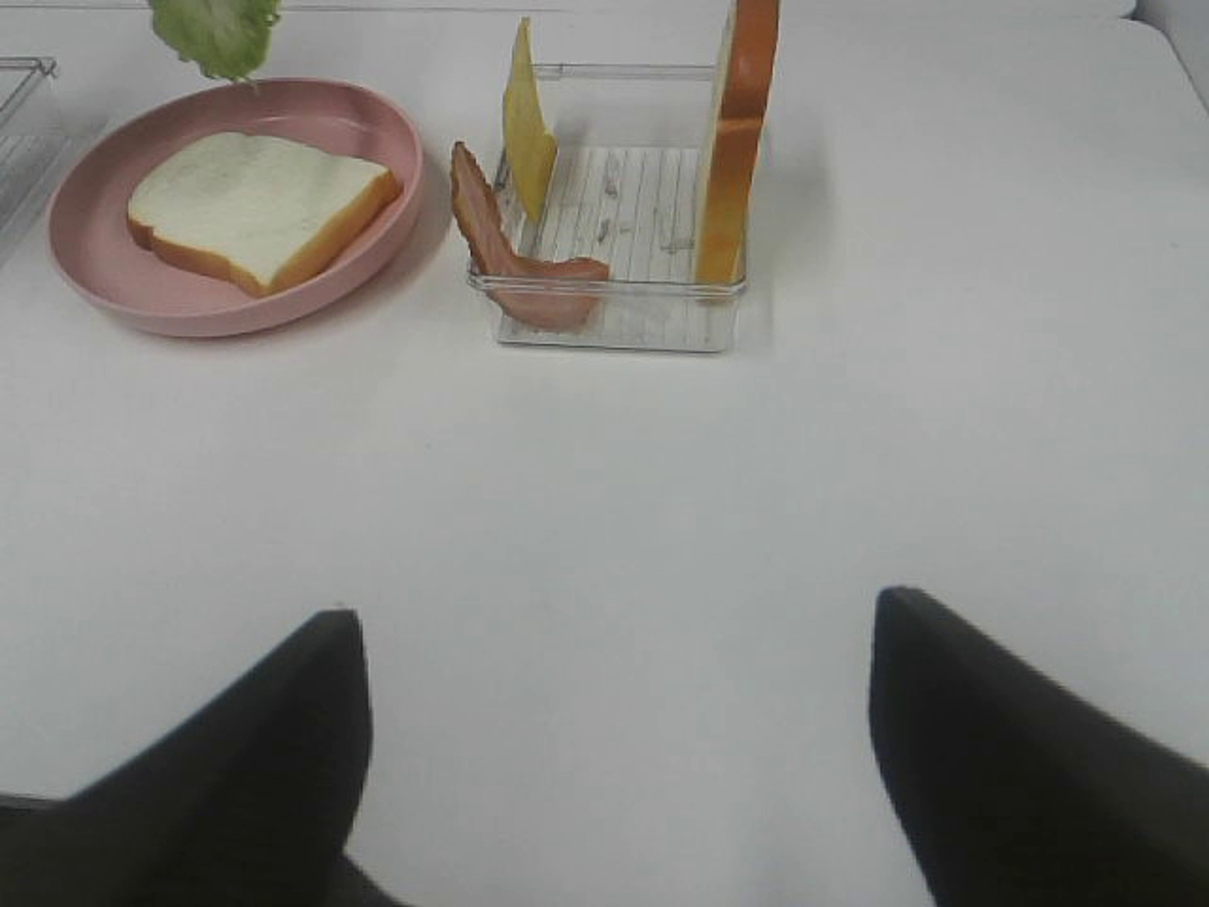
**Would you mind estimating how wide the bread slice at 254,212 is?
(A) 13.0 cm
(B) 23.0 cm**
A

**Tell me the distance from the camera to the bread slice at 254,212.
(A) 51.4 cm
(B) 84.0 cm**
A

